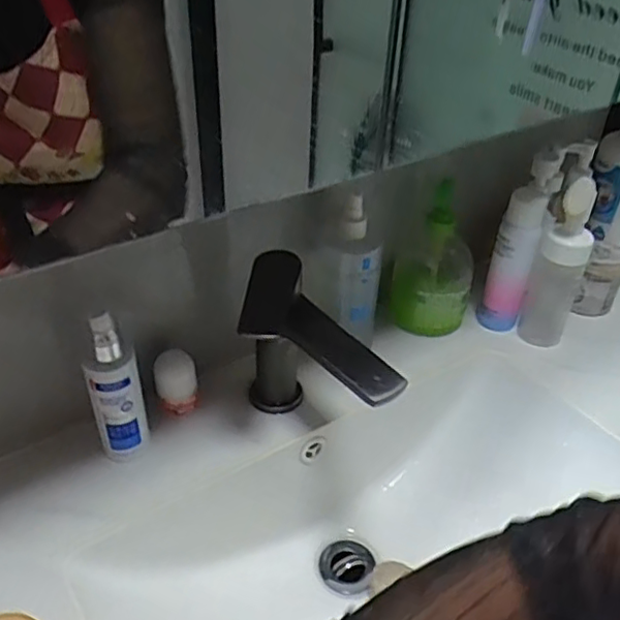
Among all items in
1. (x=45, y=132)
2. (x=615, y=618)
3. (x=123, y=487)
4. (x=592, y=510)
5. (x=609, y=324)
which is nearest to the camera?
(x=615, y=618)

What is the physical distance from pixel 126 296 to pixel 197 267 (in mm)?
80

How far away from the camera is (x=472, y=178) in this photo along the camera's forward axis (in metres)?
0.731

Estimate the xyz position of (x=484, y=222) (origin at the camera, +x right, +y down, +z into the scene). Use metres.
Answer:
(0.214, -0.106, 0.806)

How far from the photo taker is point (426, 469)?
2.272 feet

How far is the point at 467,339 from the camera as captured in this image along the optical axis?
0.738m

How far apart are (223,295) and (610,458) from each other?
417mm

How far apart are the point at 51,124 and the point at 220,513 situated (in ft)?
1.415

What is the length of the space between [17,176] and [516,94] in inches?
27.77

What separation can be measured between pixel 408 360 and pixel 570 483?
20.6 cm

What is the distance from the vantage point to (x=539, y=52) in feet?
2.883

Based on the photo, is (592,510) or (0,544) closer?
(592,510)

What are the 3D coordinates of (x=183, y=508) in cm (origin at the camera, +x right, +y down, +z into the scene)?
(-11.2, 17.6, 56.6)

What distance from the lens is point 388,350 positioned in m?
0.701

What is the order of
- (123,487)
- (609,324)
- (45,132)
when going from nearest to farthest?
(123,487)
(45,132)
(609,324)

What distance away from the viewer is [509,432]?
672 mm

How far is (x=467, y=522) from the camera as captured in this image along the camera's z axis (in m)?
0.678

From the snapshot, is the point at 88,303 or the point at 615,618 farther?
the point at 88,303

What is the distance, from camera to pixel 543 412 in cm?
66.2

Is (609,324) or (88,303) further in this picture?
(609,324)

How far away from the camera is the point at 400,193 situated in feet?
2.135

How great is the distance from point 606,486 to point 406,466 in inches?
7.79

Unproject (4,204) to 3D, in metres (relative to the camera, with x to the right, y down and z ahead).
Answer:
(-0.377, -0.130, 0.809)
